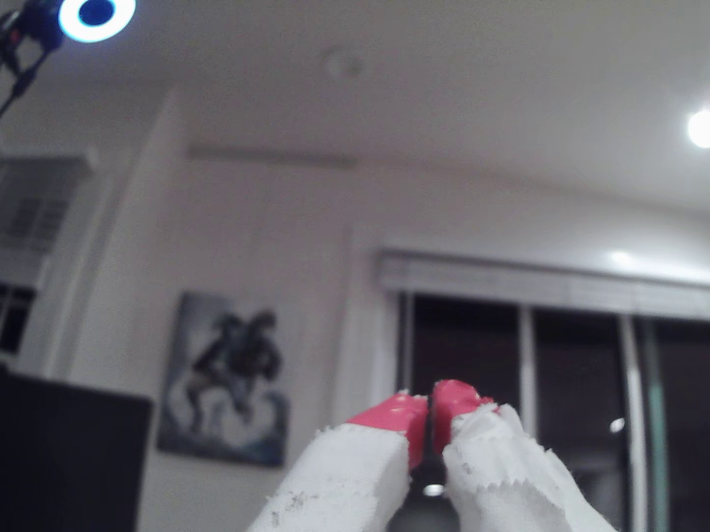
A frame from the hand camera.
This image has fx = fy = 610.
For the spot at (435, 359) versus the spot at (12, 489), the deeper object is the spot at (435, 359).
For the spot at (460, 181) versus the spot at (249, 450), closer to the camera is the spot at (249, 450).
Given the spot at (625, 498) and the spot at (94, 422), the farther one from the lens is the spot at (625, 498).
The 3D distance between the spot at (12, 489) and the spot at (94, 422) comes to 12.9 centimeters.
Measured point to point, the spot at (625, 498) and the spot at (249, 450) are 85.4 centimeters apart.
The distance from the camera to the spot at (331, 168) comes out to 153.2 centimeters.
